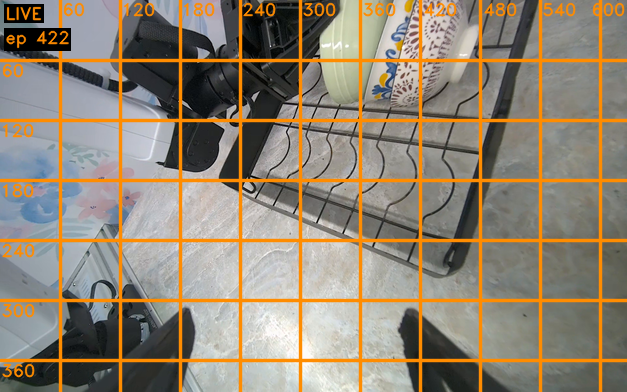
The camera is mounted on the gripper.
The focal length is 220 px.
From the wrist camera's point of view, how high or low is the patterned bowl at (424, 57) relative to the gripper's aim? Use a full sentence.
In the gripper frame, the vertical correction needed to align with the patterned bowl at (424, 57) is 105 millimeters up.

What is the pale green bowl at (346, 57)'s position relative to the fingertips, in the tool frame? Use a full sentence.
In the tool frame, the pale green bowl at (346, 57) is offset from the fingertips by 45 millimeters right, 105 millimeters up and 197 millimeters forward.

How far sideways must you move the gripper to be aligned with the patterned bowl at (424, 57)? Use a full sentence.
The TCP must translate sideways to align with the patterned bowl at (424, 57), by 120 millimeters right.

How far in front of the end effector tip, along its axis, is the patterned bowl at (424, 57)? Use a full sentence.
The remaining forward travel before the fingers are even with the patterned bowl at (424, 57) is 186 millimeters.

